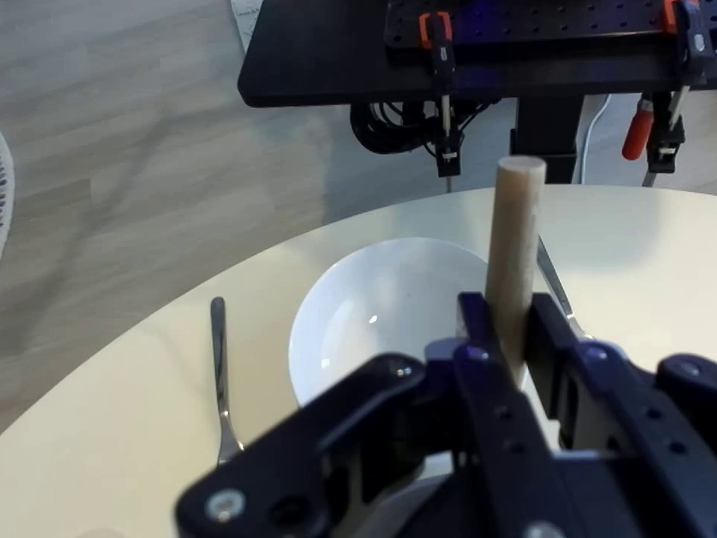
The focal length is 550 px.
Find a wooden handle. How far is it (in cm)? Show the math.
Position in the image: (520, 170)
Endpoints: (487, 266), (534, 271)
Span in the image = sqrt((534 - 487)^2 + (271 - 266)^2) = 47 px
Actual span ≈ 1.3 cm
Depth = focal length * actual span / span in the image = 550 * 1.3 / 47 = 15.2 cm
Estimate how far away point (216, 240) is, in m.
1.475
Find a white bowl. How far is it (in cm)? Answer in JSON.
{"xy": [378, 307], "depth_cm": 45.5}
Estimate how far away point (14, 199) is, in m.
1.624
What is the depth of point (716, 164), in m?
1.442
